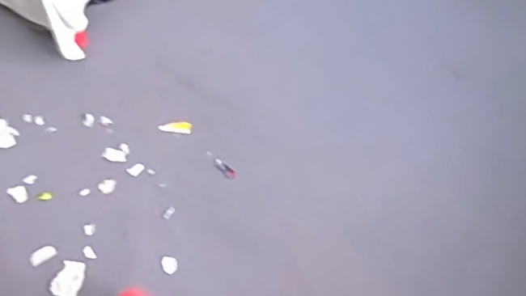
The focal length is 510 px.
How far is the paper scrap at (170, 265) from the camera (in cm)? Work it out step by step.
Endpoints: (169, 256), (169, 274)
Real size ≈ 5.5 cm
Size in pixels = 274 - 256 = 18 px
Distance = focal length · real size / size in pixels = 510 · 5.5 / 18 = 155.8 cm
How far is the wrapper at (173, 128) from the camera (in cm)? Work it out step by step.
Endpoints: (158, 126), (192, 129)
Real size ≈ 11.6 cm
Size in pixels = √((192 - 158)² + (129 - 126)²) = 34 px
Distance = focal length · real size / size in pixels = 510 · 11.6 / 34 = 174.0 cm
